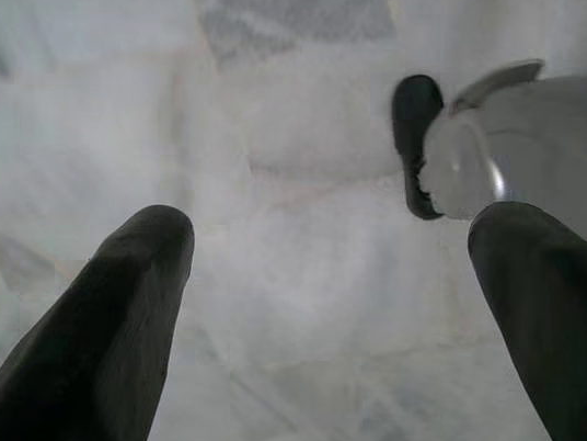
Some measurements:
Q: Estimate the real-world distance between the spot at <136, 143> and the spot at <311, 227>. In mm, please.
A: It's about 285mm.
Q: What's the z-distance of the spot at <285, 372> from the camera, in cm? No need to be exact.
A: About 72cm.
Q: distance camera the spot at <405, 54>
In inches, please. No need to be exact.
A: Roughly 23in from the viewpoint.
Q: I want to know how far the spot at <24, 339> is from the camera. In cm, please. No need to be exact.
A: The camera is 6cm from the spot at <24, 339>.
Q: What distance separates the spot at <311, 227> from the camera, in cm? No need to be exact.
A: Maybe 65cm.
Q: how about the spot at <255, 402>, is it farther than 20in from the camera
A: Yes
